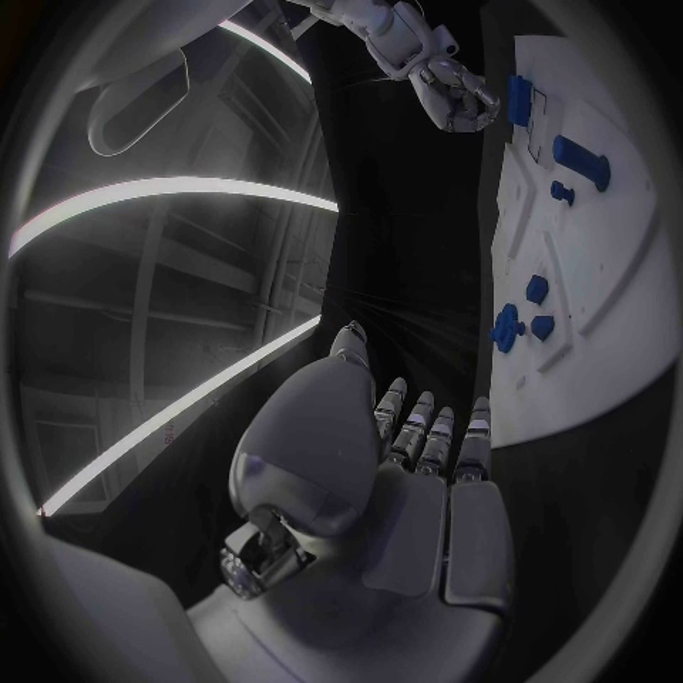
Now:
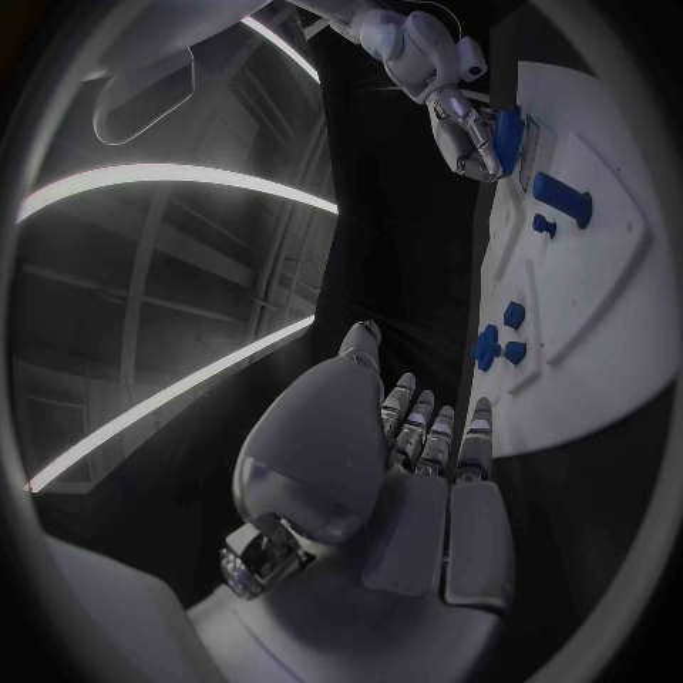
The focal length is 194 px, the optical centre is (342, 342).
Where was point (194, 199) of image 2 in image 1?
[193, 211]
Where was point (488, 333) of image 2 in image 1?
[507, 312]
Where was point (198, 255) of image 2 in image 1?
[200, 266]
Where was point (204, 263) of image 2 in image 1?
[207, 274]
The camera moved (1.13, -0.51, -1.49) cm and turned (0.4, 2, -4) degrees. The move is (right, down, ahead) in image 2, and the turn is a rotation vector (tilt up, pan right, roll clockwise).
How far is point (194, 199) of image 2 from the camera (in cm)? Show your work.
Match in image 1: (193, 211)
Lens distortion: too large to triangulate
Depth by eye ~ 151.3 cm
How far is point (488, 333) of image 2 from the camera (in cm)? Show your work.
Match in image 1: (507, 312)
Lens distortion: too large to triangulate
Depth by eye ~ 22.8 cm
